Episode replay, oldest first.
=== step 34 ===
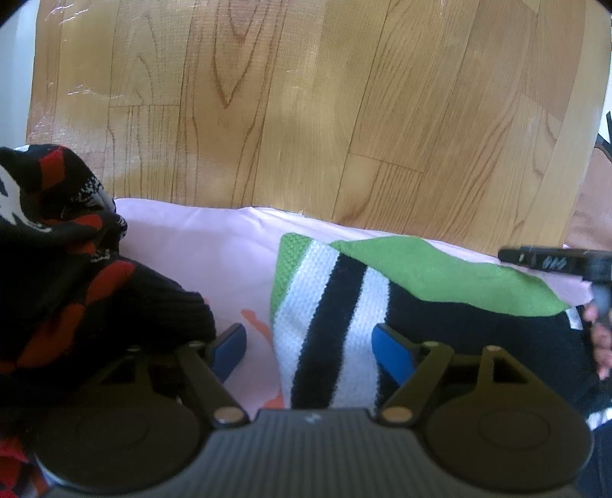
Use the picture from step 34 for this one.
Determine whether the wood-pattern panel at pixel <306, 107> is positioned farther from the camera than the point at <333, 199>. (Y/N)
N

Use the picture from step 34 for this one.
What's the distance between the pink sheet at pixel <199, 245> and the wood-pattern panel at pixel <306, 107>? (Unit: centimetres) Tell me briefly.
About 15.8 cm, straight-line.

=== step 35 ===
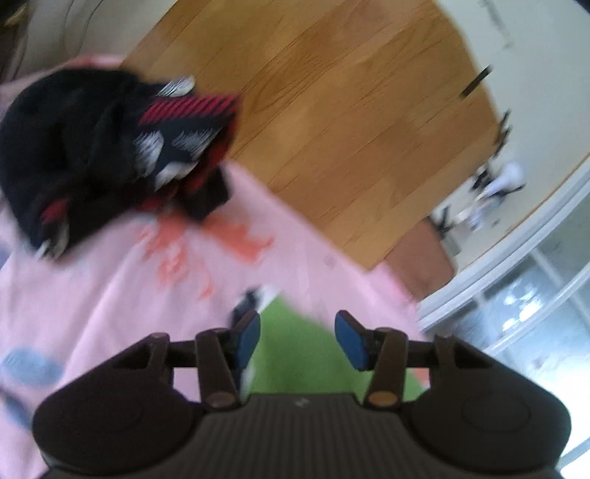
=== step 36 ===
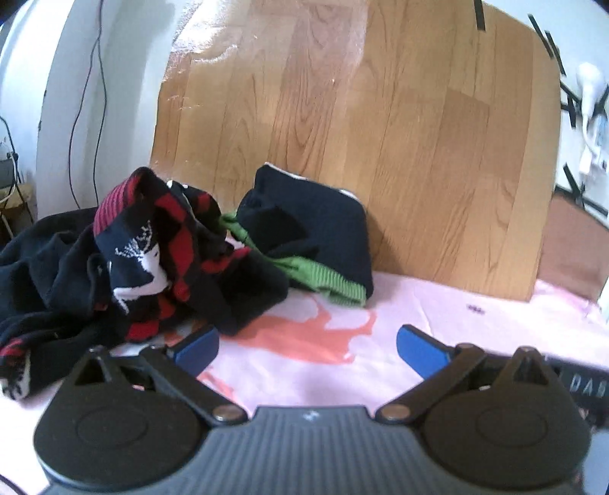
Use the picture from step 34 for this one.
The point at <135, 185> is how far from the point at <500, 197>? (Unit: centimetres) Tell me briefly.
I get 43.5 cm.

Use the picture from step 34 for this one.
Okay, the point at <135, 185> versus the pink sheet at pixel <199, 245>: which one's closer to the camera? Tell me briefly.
I'd say the pink sheet at pixel <199, 245>.

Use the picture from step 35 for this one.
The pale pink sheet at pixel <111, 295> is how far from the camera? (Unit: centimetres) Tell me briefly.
I'd estimate 16.2 cm.

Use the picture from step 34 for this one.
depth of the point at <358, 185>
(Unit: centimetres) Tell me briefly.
Close to 28.8 cm.

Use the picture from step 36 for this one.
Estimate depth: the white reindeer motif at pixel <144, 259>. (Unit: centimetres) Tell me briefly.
About 16.1 cm from the camera.

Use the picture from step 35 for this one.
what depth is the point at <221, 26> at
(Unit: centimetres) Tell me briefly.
I'd say 35.4 cm.

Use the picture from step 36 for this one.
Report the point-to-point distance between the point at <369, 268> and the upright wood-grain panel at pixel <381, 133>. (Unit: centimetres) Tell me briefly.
Around 22.2 cm.

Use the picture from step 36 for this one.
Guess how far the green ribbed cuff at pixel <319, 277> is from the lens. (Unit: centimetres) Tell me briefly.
The green ribbed cuff at pixel <319, 277> sits about 29.6 cm away.

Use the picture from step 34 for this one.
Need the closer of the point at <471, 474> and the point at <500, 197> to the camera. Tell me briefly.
Pretty sure it's the point at <471, 474>.

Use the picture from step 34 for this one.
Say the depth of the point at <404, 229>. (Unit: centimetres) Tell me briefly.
I'd estimate 31.6 cm.

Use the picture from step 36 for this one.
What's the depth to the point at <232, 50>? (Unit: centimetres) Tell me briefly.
I'd say 37.4 cm.

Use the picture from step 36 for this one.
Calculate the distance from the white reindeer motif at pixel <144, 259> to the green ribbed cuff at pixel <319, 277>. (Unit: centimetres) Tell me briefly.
Around 18.0 cm.

